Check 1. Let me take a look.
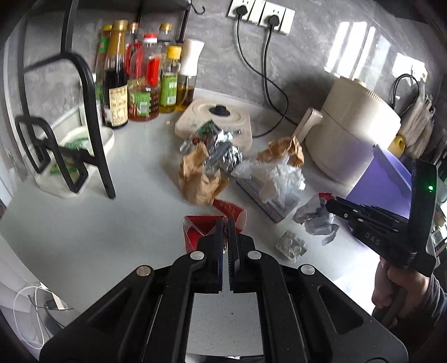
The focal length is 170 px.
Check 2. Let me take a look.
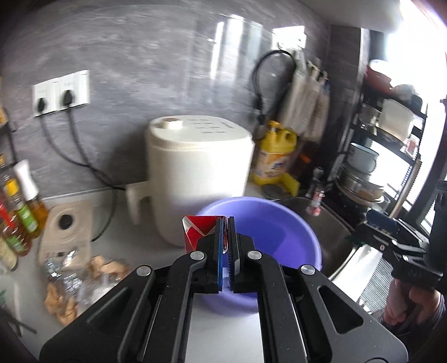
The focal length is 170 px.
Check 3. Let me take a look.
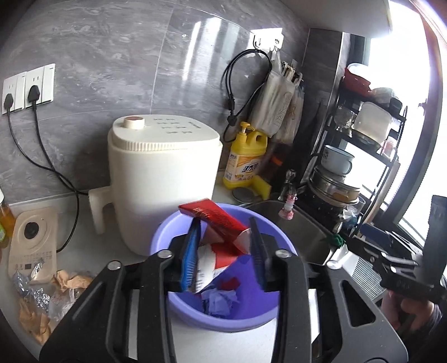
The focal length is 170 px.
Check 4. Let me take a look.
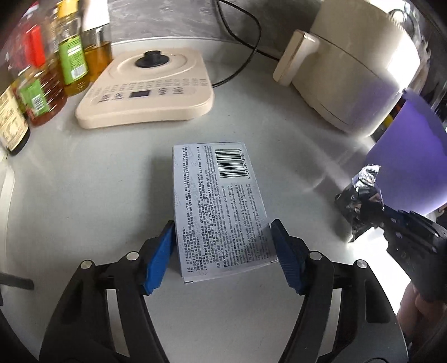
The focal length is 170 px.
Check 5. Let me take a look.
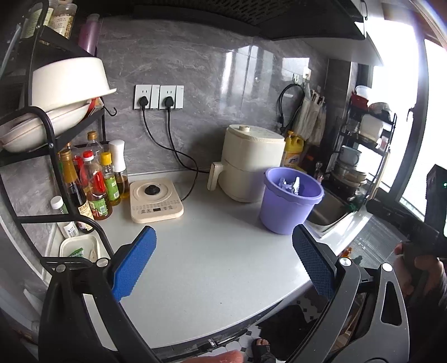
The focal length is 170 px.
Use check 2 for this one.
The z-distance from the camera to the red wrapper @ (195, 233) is 140 millimetres.
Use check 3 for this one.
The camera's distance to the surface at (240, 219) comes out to 280 millimetres.
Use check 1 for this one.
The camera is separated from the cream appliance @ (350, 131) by 305 millimetres.
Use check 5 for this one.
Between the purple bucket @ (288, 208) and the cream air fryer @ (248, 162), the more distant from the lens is the cream air fryer.
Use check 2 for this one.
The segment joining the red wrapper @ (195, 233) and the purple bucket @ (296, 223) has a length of 201 millimetres.
